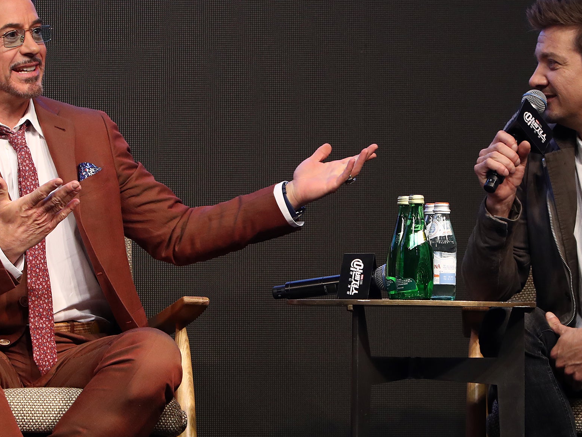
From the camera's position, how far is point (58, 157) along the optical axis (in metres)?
5.26

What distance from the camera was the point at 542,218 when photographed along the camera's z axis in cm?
525

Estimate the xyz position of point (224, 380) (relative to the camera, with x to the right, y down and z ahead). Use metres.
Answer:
(-0.19, 0.47, 6.58)

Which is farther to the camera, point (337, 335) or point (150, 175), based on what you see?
point (337, 335)

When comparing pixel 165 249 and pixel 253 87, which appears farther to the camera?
pixel 253 87

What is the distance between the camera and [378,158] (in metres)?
6.76

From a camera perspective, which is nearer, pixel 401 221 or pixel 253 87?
pixel 401 221

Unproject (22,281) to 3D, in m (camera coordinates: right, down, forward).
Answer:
(-0.59, 0.14, 4.94)

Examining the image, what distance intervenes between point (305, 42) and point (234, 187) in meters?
0.49

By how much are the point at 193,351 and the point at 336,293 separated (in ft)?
6.09

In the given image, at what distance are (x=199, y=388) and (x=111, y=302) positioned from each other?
152cm

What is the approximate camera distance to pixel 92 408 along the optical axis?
438cm

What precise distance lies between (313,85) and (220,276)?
630 mm

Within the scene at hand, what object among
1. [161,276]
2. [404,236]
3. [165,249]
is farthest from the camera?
[161,276]

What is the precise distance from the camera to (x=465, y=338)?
6.73 m

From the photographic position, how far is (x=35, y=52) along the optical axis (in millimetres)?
5351

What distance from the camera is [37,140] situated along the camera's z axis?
5355 mm

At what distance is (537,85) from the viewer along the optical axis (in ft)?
17.5

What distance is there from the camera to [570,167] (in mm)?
5272

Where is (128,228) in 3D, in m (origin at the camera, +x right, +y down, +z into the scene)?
(-0.40, 0.03, 5.58)

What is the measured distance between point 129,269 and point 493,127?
6.22 feet

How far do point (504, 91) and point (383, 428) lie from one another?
1.09 m

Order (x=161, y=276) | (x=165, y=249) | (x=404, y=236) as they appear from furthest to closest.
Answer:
(x=161, y=276) > (x=165, y=249) > (x=404, y=236)
